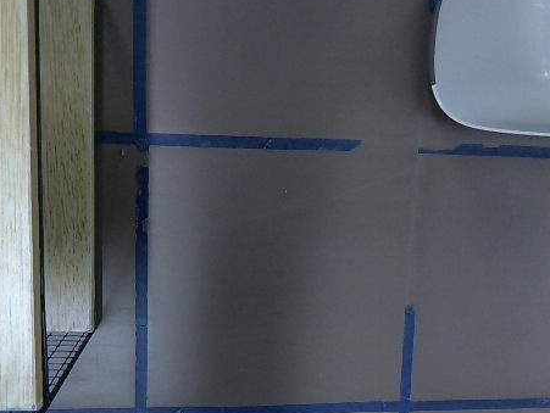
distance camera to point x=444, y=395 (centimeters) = 52
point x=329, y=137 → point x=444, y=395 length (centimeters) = 26
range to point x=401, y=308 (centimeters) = 51
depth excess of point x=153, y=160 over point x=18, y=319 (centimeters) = 16
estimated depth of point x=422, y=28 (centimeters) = 48
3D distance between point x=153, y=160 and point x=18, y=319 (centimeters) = 19
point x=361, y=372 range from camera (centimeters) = 51
